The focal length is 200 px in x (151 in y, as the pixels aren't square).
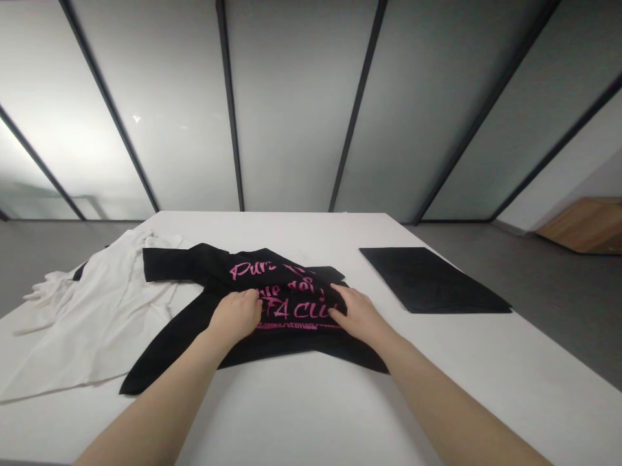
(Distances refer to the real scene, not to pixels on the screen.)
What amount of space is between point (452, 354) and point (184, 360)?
1.664ft

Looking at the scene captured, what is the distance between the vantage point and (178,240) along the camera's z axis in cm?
70.3

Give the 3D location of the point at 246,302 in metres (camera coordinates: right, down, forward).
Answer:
(-0.133, 0.192, 0.396)

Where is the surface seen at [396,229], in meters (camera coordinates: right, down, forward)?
(0.358, -0.019, 0.985)

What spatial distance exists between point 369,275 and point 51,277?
0.937 m

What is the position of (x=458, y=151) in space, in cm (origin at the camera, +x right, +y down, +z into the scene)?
(131.9, -100.6, 224.0)

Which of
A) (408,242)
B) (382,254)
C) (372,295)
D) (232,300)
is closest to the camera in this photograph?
(232,300)

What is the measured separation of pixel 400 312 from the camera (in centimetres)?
53.7

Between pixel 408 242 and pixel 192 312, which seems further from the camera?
pixel 408 242

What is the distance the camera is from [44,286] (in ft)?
1.344

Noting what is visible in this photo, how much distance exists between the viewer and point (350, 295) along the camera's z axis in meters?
0.479

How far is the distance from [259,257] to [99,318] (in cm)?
44.7

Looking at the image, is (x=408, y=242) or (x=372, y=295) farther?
(x=408, y=242)

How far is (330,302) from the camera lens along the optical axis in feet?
1.737

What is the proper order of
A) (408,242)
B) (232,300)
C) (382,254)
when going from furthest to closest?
1. (408,242)
2. (382,254)
3. (232,300)

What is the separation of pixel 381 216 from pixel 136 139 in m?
2.228

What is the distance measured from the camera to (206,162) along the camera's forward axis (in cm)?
180.9

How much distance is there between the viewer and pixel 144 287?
45.4 centimetres

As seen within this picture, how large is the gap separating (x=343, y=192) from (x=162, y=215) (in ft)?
6.185

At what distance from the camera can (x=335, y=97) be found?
163.8 cm

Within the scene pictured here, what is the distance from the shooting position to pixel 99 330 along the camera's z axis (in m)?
0.340

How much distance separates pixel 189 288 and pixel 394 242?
753mm

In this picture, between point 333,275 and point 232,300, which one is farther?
point 333,275
